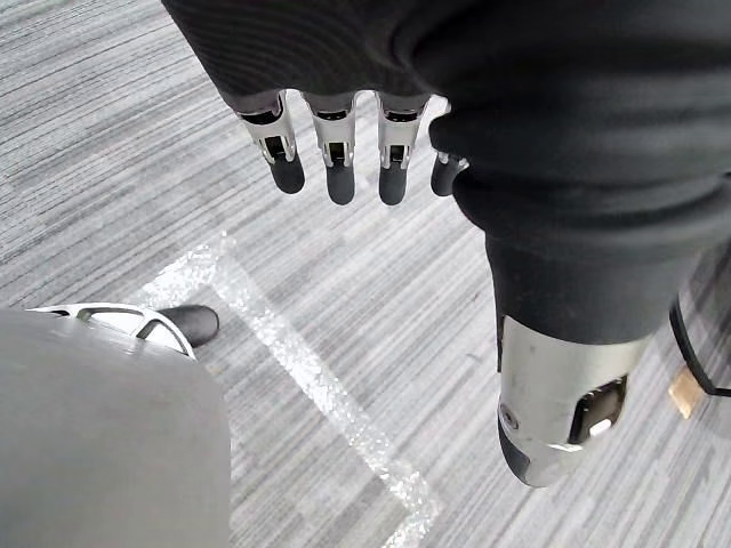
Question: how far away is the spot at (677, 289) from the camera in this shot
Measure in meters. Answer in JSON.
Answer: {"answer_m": 0.066}

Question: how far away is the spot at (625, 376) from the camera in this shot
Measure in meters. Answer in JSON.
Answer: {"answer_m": 0.077}

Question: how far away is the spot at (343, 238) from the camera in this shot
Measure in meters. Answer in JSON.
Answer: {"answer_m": 0.633}

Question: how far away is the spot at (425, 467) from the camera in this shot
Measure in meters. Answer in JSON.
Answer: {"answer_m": 0.647}

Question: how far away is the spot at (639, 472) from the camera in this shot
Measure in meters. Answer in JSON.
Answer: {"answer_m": 0.840}

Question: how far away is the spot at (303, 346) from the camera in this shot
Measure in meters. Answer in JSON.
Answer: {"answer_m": 0.590}

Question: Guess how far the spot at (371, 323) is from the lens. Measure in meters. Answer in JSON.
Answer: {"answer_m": 0.639}

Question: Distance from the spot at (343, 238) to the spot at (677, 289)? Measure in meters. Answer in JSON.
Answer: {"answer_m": 0.585}

